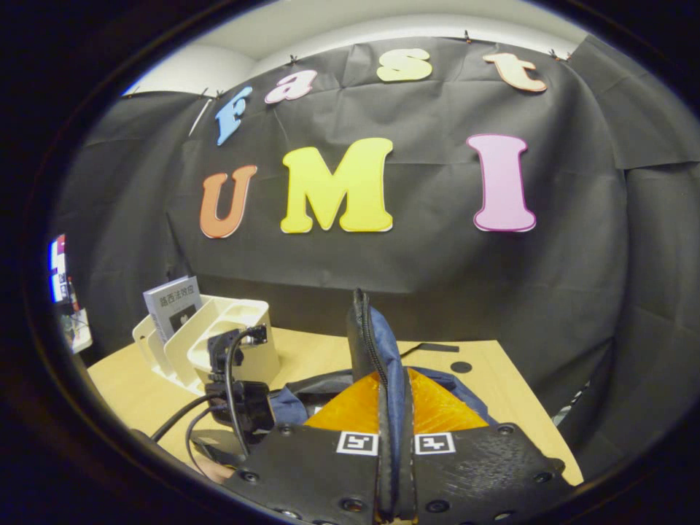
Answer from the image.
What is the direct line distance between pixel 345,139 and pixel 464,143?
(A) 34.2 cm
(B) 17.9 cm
A
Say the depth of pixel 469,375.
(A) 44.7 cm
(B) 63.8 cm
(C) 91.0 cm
A
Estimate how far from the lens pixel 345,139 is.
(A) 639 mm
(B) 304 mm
A
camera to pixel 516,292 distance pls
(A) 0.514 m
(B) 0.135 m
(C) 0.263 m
A
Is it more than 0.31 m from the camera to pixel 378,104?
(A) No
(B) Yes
B
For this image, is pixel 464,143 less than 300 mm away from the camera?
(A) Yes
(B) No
B
